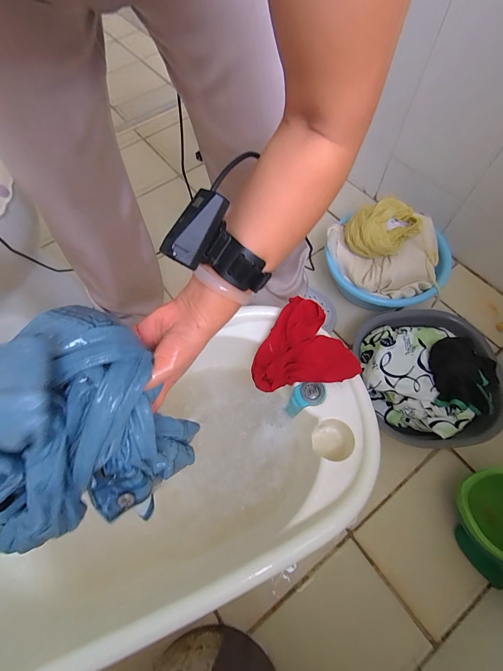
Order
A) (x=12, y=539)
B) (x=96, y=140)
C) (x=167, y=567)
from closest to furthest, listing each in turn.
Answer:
1. (x=12, y=539)
2. (x=96, y=140)
3. (x=167, y=567)

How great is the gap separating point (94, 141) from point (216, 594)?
790 millimetres

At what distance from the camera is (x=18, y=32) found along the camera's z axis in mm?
359

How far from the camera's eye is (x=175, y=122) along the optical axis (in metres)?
1.187

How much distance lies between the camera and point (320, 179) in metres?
0.245

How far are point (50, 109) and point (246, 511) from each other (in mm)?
734

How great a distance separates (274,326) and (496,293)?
0.697 metres

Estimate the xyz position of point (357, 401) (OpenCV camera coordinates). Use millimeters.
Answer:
(190, 117, 533)

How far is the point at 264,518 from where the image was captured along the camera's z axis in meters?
0.568

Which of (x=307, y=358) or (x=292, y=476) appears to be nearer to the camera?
(x=307, y=358)

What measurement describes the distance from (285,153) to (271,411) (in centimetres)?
51.7

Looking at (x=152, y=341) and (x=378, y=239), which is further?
(x=378, y=239)

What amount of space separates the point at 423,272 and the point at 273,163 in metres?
0.621

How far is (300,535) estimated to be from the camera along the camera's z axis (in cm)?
48.4

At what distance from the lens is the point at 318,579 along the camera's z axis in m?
0.615

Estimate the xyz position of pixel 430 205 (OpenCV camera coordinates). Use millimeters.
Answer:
(520, -378, 865)

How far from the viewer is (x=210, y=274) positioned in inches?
11.06

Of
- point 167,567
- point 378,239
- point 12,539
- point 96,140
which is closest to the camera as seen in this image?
point 12,539

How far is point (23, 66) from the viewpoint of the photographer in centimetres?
38.0

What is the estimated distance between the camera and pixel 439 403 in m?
0.585

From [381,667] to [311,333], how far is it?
583 millimetres

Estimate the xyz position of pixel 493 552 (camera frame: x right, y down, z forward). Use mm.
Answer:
(418, 374, 514)

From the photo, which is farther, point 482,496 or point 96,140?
point 482,496
